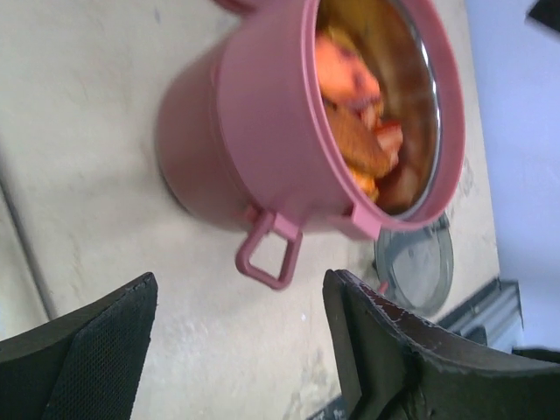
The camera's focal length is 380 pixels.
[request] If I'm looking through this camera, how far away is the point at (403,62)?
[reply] It's about 250 millimeters away.
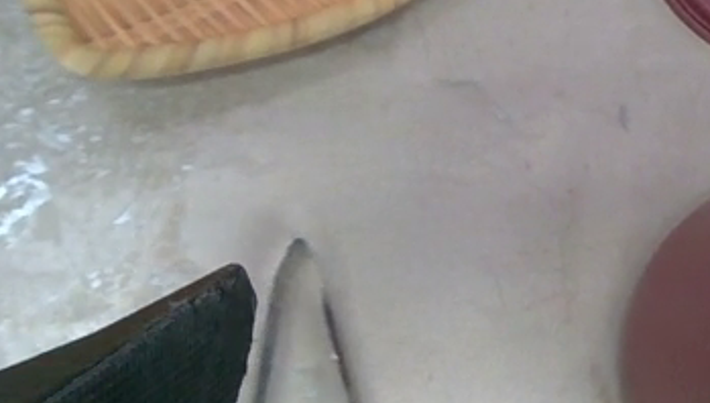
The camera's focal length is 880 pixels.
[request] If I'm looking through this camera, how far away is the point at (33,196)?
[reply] It's about 316 millimeters away.
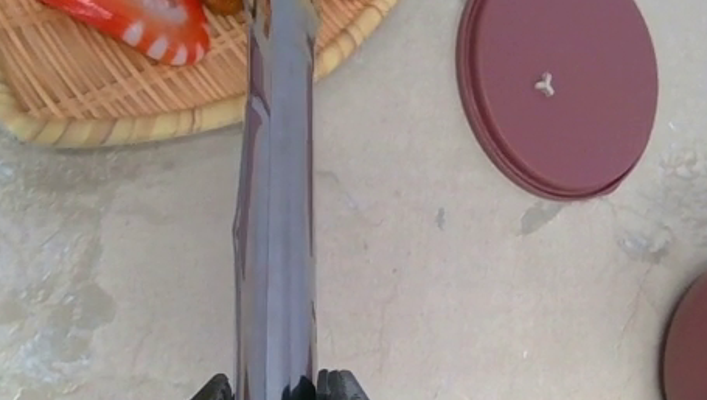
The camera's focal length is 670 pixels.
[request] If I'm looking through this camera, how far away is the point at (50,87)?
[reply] It's about 245 millimeters away.
